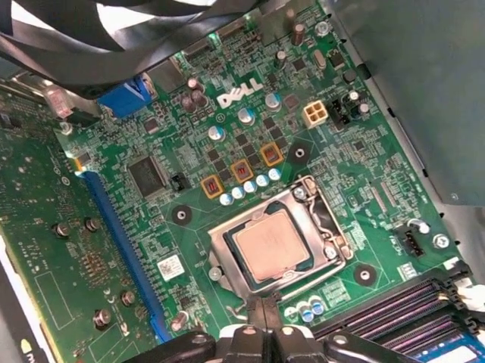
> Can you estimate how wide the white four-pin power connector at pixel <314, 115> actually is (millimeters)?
12 millimeters
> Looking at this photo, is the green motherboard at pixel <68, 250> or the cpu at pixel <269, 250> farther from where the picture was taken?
the cpu
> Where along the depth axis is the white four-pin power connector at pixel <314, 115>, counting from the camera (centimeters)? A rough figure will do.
15 centimeters
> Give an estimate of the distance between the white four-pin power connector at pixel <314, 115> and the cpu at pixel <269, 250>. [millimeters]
75 millimeters
